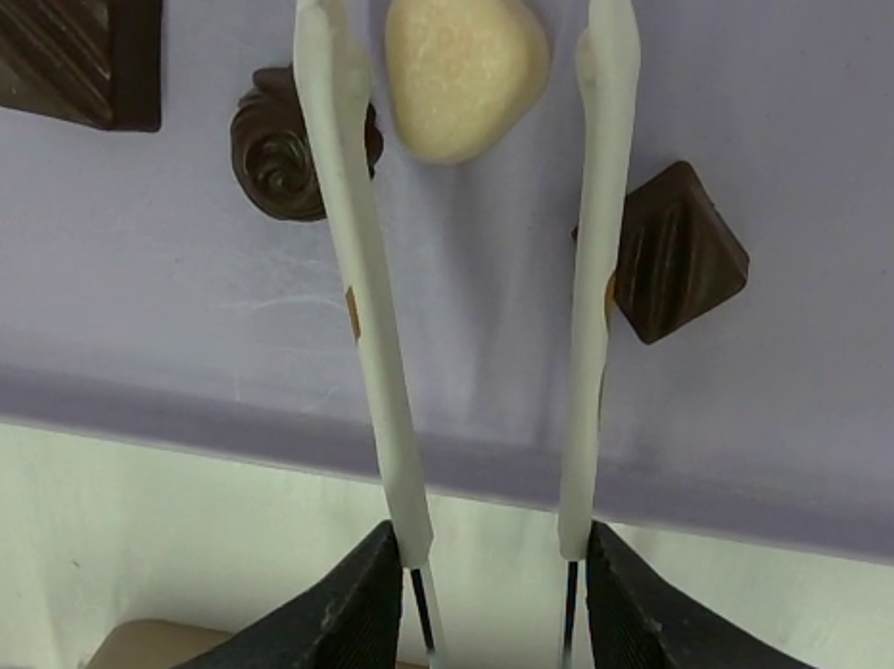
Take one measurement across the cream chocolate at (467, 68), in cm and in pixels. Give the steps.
Actual size: about 2.9 cm
Edges: (386, 68), (549, 68)
Size in the image = 549 - 386 = 163 px
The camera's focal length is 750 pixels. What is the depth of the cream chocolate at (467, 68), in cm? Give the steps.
Depth = focal length * actual size / size in the image = 750 * 2.9 / 163 = 13.3 cm
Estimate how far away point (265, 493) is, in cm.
19.8
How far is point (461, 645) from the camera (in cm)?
22.2
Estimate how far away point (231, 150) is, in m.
0.138
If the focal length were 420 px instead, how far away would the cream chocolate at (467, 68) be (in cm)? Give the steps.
Depth = focal length * actual size / size in the image = 420 * 2.9 / 163 = 7.5 cm
